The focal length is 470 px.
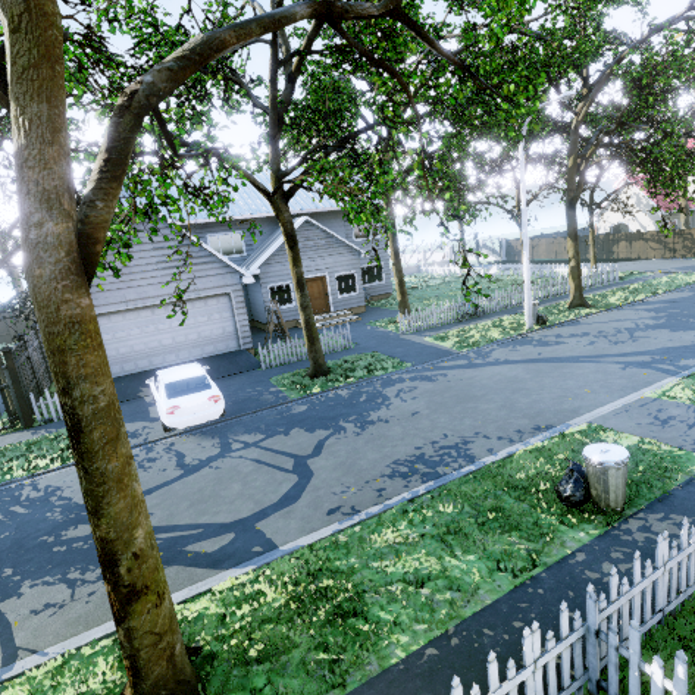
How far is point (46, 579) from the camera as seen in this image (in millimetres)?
8040

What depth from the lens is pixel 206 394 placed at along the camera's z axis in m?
13.5

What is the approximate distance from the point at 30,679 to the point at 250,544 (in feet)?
10.3

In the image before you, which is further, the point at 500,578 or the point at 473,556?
the point at 473,556

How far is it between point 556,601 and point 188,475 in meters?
8.12

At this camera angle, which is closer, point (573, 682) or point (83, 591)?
point (573, 682)

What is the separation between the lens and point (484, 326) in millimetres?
20953

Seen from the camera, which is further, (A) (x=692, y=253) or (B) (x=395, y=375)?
(A) (x=692, y=253)

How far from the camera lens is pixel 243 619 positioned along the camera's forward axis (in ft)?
21.1

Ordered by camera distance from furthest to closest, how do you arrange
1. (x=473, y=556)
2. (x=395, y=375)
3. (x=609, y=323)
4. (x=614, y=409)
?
(x=609, y=323) → (x=395, y=375) → (x=614, y=409) → (x=473, y=556)

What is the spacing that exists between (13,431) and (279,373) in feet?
27.8

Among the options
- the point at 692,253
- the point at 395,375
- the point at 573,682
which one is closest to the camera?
the point at 573,682

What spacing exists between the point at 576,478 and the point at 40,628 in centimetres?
831

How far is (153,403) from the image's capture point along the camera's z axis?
16447 millimetres

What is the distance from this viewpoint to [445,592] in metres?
6.18

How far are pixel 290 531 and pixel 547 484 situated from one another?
15.1 ft

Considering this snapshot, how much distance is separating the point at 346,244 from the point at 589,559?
74.7ft

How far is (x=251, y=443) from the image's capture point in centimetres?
1224

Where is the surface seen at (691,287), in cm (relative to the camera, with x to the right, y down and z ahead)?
(1831, -319, 2380)

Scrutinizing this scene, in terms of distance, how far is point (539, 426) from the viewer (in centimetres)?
1072

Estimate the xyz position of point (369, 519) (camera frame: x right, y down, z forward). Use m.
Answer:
(0.41, 3.02, 8.25)

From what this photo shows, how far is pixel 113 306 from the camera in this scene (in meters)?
17.9

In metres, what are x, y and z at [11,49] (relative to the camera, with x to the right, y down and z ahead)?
(-2.61, -2.33, 3.85)
